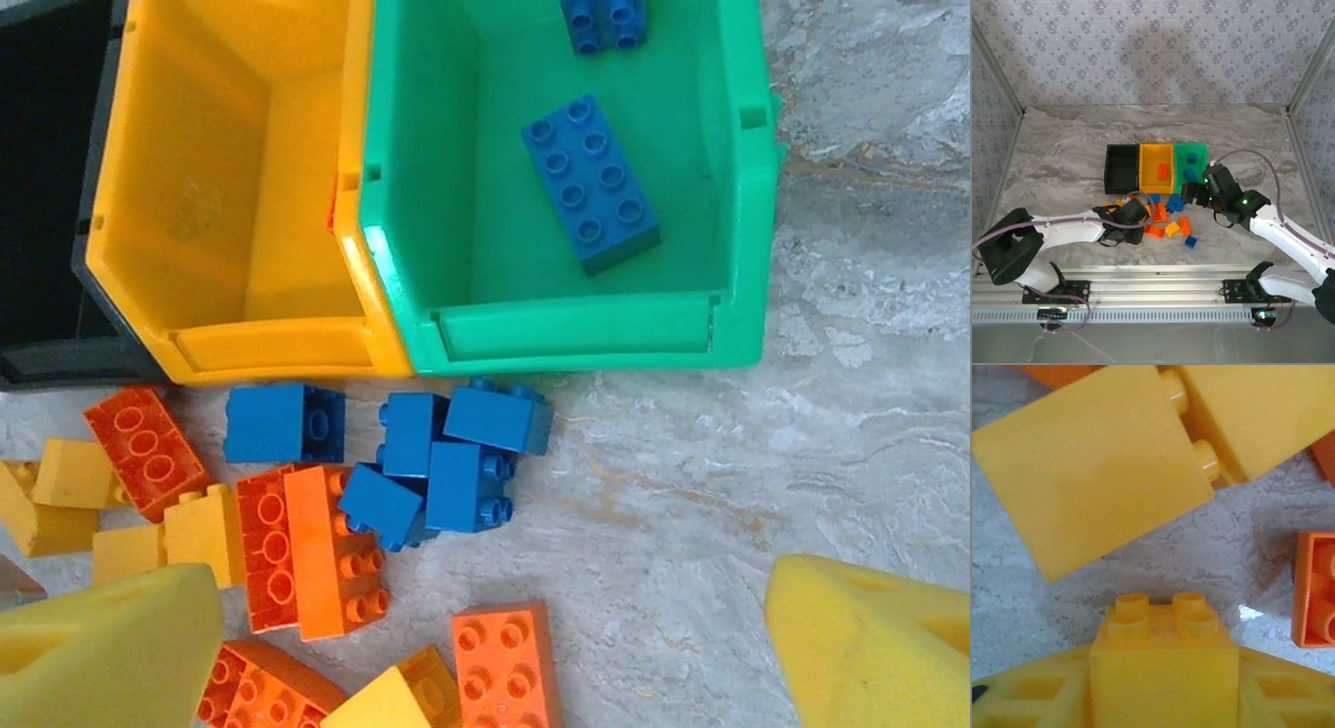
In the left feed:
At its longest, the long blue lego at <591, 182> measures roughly 66 mm.
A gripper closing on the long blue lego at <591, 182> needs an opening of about 31 mm.
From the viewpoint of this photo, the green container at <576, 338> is 200 mm away.
